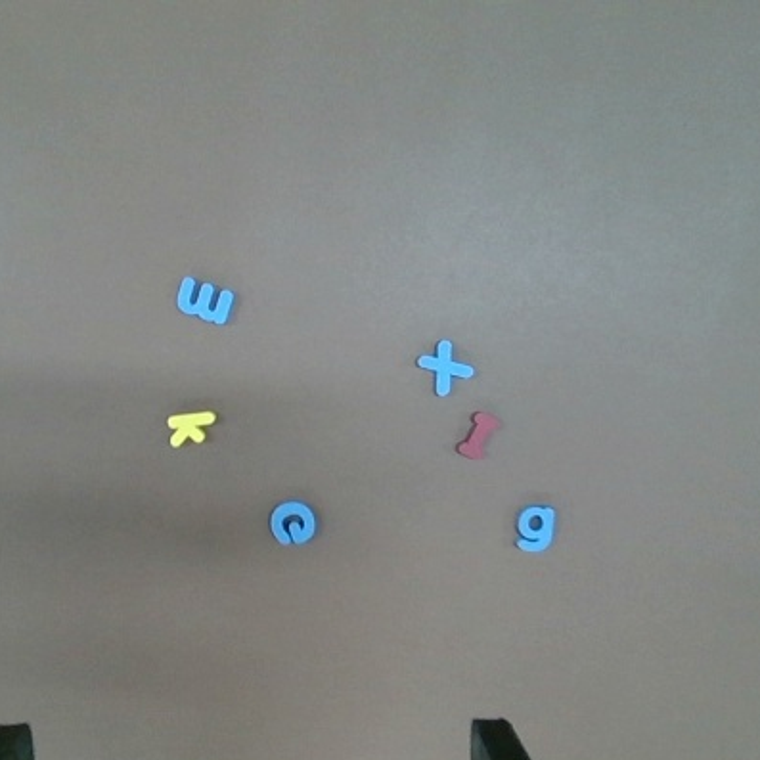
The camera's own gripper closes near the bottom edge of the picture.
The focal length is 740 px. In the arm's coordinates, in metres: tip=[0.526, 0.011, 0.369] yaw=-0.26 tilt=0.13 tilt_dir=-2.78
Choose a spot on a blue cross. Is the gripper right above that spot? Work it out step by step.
Blue cross: at (441, 364)
Going straight down, the gripper lands at: (335, 449)
Offset right in the image ≈ 0.072 m
Offset up in the image ≈ 0.059 m
Image right, in the arm's axes = (cos(yaw), sin(yaw)) = (cos(-0.26), sin(-0.26)) = (0.966, -0.257)
Image up, in the arm's axes = (-sin(yaw), cos(yaw)) = (0.257, 0.966)
Move = offset right × image right + offset up × image up = 0.072 × (0.966, -0.257) + 0.059 × (0.257, 0.966) = (0.085, 0.038) m
Goal = tip + move = (0.526, 0.011) + (0.085, 0.038) = (0.611, 0.049) m
Distance to move = √(0.085² + 0.038²) = 0.093 m
Lined up (within 0.02 m)? 0.093 ≥ 0.02, so no
